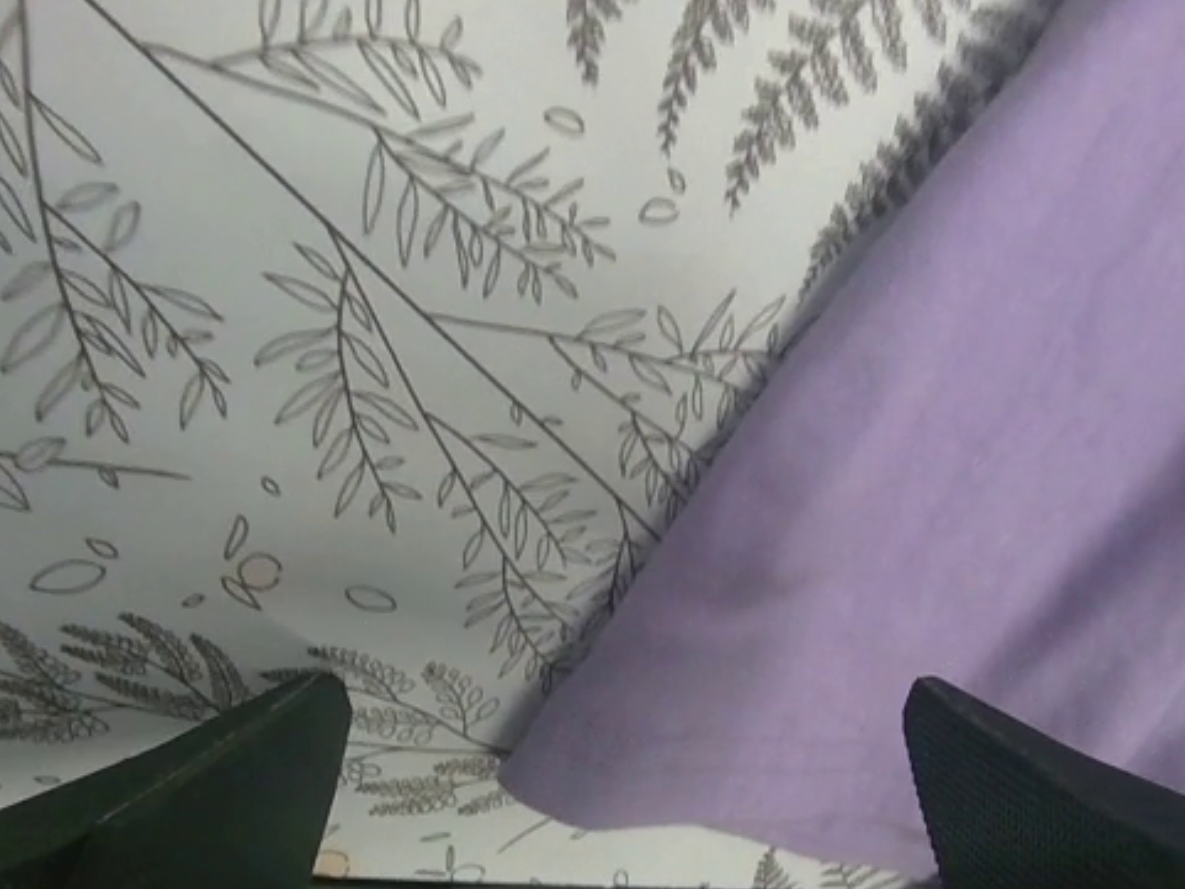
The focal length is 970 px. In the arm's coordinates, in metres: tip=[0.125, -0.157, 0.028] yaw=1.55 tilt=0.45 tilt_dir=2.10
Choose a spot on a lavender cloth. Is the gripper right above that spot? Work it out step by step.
Lavender cloth: pixel (1090, 459)
Going straight down, the gripper lands at: (578, 629)
Error right in the image ≈ 0.100 m
Error up in the image ≈ 0.015 m
Image right, in the arm's axes = (cos(yaw), sin(yaw)) = (cos(1.55), sin(1.55)) = (0.021, 1.000)
Image up, in the arm's axes = (-sin(yaw), cos(yaw)) = (-1.000, 0.021)
Move = error right · image right + error up · image up = 0.100 · (0.021, 1.000) + 0.015 · (-1.000, 0.021) = (-0.013, 0.100) m
Goal = tip + move = (0.125, -0.157) + (-0.013, 0.100) = (0.112, -0.057) m
Distance to move = √((-0.013)² + 0.100²) = 0.101 m
Lined up (within 0.02 m)? 0.101 ≥ 0.02, so no
